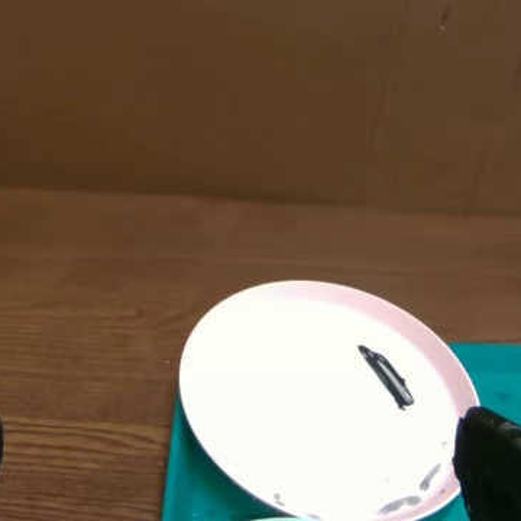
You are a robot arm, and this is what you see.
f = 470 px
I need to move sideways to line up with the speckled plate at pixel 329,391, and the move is 68 millimetres right.
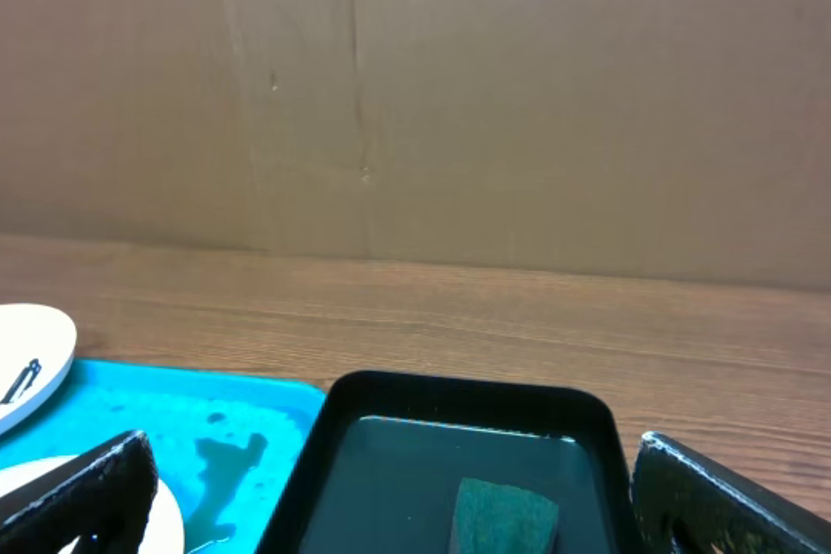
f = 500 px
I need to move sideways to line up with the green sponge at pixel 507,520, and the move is 60 millimetres right.
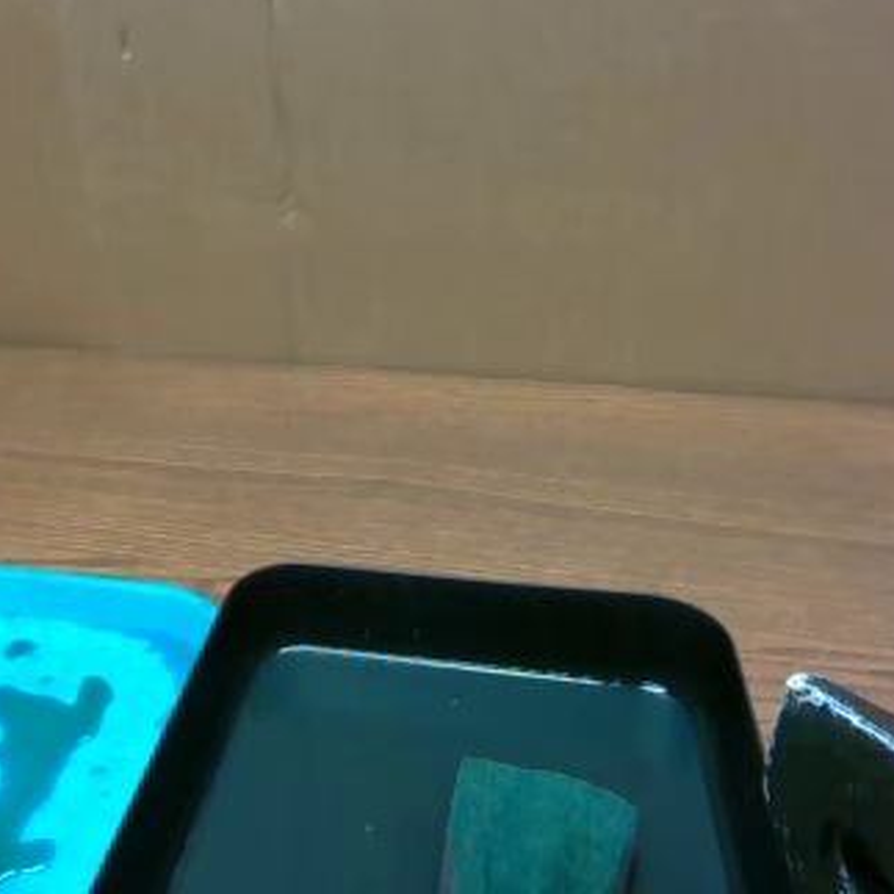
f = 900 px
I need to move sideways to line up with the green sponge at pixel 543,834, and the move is 60 millimetres right.
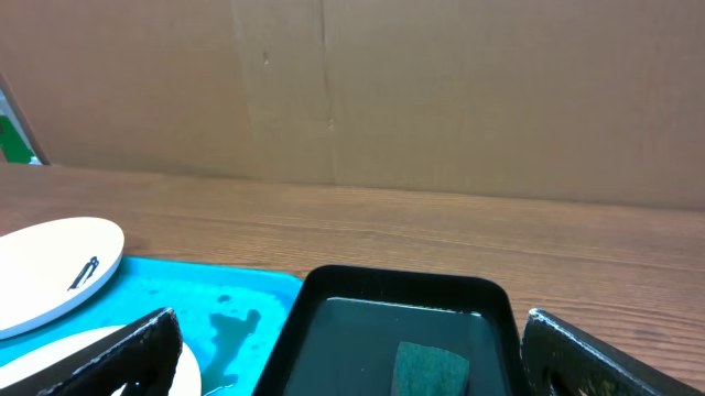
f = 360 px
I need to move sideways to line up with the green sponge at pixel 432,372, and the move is 60 millimetres right.
